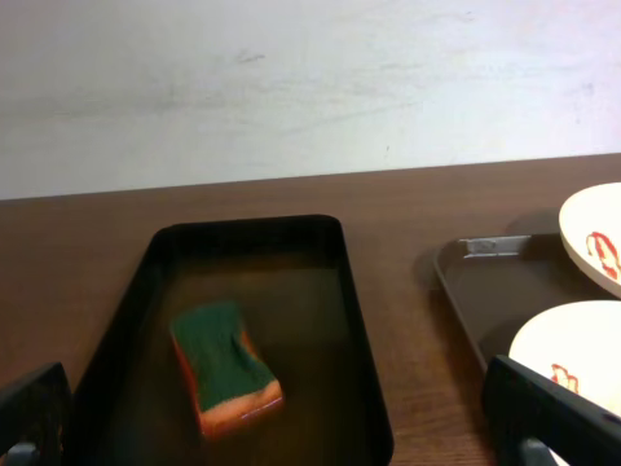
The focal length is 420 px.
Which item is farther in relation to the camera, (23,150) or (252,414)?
(23,150)

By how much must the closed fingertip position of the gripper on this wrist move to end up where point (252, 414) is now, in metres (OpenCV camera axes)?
(-0.030, 0.085, 0.177)

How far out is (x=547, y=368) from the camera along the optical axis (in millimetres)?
292

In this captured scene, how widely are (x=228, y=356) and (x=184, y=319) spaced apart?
0.056 meters

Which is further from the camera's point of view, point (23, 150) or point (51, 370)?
point (23, 150)

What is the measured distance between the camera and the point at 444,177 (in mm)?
606

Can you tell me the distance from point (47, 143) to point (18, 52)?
0.124 m

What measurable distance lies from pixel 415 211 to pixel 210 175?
0.304 m

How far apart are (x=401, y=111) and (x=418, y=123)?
3.1 centimetres

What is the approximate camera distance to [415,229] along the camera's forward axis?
0.481 meters

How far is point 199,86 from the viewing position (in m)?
0.559

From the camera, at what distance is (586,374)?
0.289 meters

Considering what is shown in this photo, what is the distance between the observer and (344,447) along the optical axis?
255mm

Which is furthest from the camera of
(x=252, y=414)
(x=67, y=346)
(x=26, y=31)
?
(x=26, y=31)

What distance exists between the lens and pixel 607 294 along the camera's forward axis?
0.369 meters

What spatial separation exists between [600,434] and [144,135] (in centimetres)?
61.8

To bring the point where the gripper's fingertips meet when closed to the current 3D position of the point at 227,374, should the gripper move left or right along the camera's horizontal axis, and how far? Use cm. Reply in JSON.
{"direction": "left", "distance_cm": 4.8}

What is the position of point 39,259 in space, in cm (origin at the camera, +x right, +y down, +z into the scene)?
(-31.6, 3.1, 46.5)

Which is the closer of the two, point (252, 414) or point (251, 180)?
point (252, 414)

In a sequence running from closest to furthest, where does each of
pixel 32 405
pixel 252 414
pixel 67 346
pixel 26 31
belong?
pixel 32 405 < pixel 252 414 < pixel 67 346 < pixel 26 31

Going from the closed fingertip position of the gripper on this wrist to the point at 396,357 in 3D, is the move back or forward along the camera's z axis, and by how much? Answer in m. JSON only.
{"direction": "forward", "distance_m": 0.219}

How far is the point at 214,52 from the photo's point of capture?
0.538 meters

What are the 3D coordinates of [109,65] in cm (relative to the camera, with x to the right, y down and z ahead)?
(-26.8, -22.3, 53.8)

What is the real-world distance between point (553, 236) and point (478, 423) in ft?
0.803

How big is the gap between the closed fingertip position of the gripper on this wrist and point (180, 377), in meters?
0.237

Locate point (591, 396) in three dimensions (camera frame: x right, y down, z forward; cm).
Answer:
(17.6, 10.3, 27.5)

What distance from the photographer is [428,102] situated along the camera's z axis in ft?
1.939
